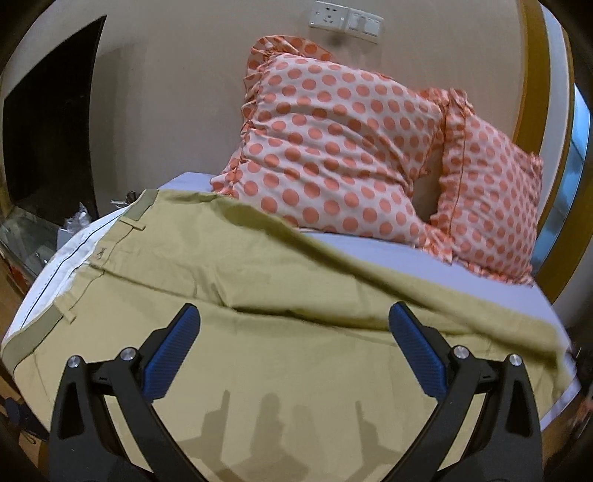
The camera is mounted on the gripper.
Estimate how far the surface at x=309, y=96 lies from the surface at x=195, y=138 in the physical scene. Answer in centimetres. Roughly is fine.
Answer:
33 centimetres or so.
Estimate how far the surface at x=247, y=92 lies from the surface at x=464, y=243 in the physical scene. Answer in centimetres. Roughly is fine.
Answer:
62 centimetres or so.
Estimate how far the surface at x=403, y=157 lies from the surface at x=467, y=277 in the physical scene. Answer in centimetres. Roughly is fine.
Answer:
30 centimetres or so.
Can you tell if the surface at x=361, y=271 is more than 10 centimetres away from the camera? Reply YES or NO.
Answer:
YES
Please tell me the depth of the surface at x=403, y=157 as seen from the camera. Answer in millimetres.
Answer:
I'd say 436 millimetres.
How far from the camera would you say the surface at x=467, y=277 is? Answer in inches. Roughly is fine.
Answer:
Around 15 inches.
